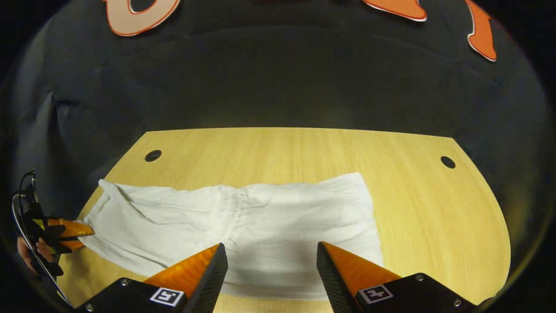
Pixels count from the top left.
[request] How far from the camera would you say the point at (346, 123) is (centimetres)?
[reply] It's 31.7 cm away.
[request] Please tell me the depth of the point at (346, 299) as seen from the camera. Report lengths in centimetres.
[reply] Depth: 6.6 cm.
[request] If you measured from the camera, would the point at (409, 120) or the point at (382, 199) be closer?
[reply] Pretty sure it's the point at (382, 199).
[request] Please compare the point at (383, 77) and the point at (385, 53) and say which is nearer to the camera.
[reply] The nearer one is the point at (385, 53).
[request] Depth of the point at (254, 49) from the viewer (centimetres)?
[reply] Depth: 21.7 cm.
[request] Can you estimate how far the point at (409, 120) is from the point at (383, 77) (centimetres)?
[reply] roughly 12.0 cm
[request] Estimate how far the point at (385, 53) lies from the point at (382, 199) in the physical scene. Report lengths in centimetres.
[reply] roughly 22.9 cm
